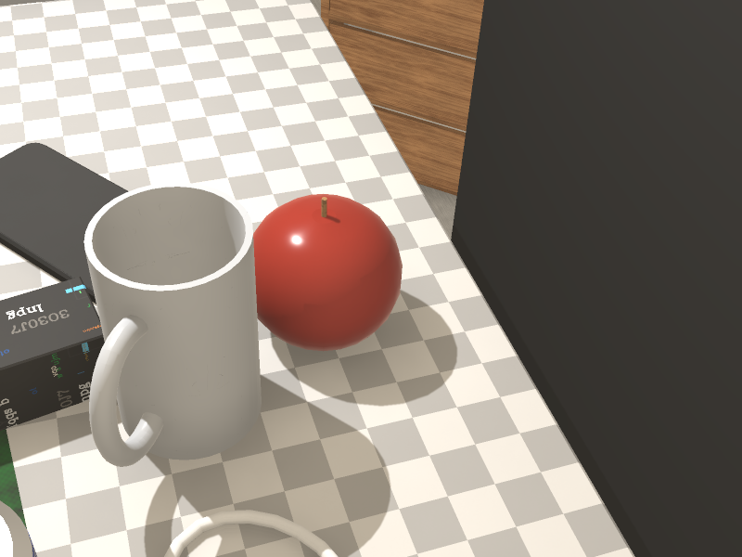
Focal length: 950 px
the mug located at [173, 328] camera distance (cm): 36.7
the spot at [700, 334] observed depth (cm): 63.5
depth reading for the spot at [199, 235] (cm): 41.6
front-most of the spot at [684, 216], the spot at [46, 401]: spot at [46, 401]
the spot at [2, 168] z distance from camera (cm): 55.9
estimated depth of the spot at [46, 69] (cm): 65.6
